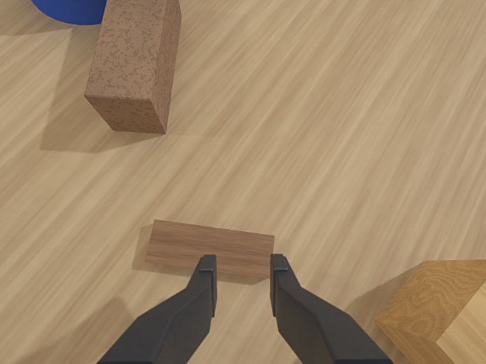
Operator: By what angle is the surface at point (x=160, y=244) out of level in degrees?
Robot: 0 deg
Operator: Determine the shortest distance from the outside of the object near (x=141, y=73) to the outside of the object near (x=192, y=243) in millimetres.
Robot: 66 millimeters
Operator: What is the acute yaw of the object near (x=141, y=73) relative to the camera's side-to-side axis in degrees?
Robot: 88 deg
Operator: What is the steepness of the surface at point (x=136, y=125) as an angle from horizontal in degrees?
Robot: 90 deg
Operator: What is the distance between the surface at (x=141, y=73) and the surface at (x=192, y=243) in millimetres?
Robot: 110 millimeters
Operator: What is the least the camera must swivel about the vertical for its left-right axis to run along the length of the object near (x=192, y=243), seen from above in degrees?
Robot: 7 deg
